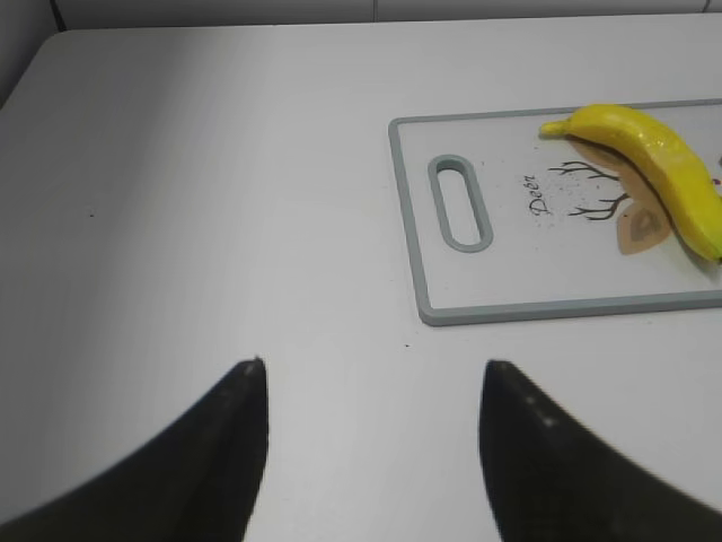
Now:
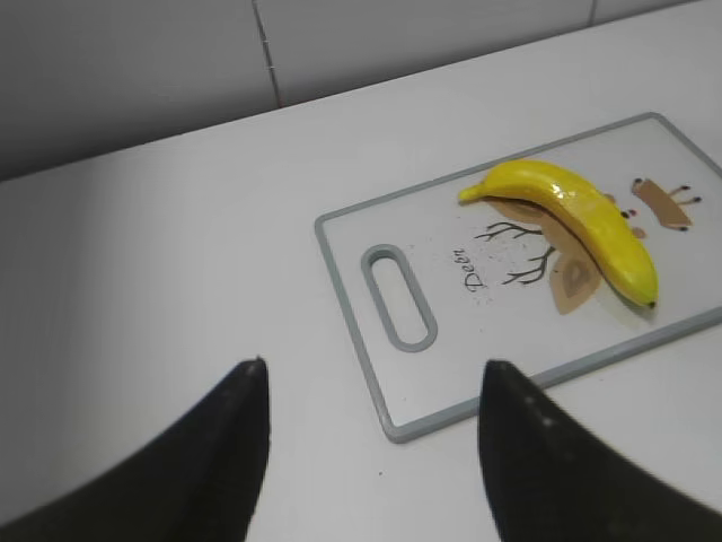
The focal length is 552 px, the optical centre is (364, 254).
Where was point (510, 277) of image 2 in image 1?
[577, 210]
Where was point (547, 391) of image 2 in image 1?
[591, 318]
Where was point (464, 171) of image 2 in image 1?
[551, 109]
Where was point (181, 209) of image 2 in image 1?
[262, 85]
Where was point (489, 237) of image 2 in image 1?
[563, 172]
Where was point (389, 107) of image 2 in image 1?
[486, 42]
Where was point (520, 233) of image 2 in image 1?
[596, 175]
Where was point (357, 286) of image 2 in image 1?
[420, 185]
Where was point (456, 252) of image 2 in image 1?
[526, 177]
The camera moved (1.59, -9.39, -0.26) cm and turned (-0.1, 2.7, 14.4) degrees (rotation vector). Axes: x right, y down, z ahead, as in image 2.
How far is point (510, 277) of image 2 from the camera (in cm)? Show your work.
In image 1: (577, 210)
Lens distortion: small
Without the rotation = (577, 210) rotated by (0.1, -2.7, -14.4) degrees = (531, 162)
Parallax in y = 162 - 277 = -115 px
Pixels from centre = 162 - 254 = -92 px
Depth = (focal length · move down - pixels from centre · move ahead) / parallax = (552 · (-9.39) - (-92) · (-0.26)) / (-115) = (-5183.28 - 23.92) / (-115) = -5207.2 / (-115) = 45.3 cm
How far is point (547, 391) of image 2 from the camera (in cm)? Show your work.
In image 1: (591, 318)
Lens distortion: small
Without the rotation = (591, 318) rotated by (0.1, -2.7, -14.4) degrees = (570, 262)
Parallax in y = 262 - 391 = -129 px
Pixels from centre = 262 - 254 = 8 px
Depth = (focal length · move down - pixels from centre · move ahead) / parallax = (552 · (-9.39) - 8 · (-0.26)) / (-129) = (-5183.28 - (-2.08)) / (-129) = -5181.2 / (-129) = 40.2 cm
